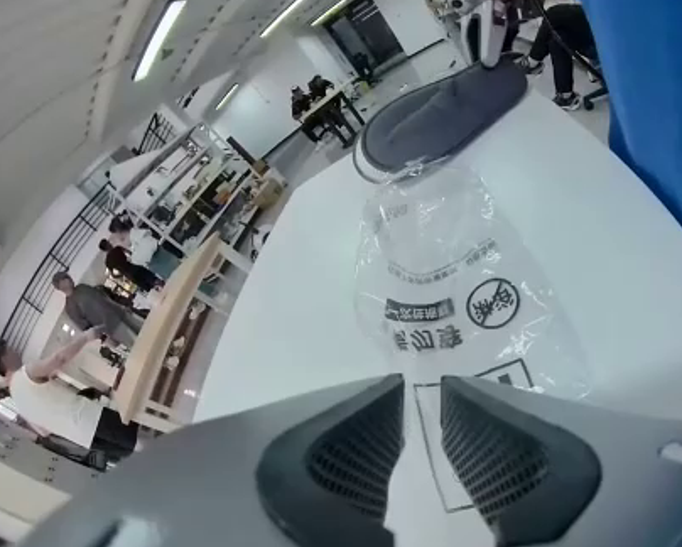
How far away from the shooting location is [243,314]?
452 millimetres

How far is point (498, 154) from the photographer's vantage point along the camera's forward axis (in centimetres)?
23.5

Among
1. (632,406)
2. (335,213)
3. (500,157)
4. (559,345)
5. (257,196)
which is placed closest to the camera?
(632,406)

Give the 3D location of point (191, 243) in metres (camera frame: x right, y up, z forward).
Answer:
(-2.165, 0.388, 3.626)

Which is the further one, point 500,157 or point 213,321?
point 213,321

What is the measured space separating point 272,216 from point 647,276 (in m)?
4.125

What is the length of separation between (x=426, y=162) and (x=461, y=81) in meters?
0.123

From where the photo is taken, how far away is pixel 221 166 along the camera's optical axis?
4072mm

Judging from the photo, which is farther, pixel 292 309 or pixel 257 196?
pixel 257 196

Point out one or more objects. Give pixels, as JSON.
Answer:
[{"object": "plastic bag", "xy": [444, 281]}]

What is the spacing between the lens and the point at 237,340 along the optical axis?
0.415m

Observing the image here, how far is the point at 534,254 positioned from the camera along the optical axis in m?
0.151

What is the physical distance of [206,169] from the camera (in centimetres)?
391.2

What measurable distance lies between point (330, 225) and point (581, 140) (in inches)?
14.57

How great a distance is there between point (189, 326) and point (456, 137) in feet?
12.870

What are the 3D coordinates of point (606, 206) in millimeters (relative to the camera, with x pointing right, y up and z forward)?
(197, 50, 119)

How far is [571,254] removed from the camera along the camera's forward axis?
0.128 m

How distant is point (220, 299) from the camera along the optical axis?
332.5 centimetres
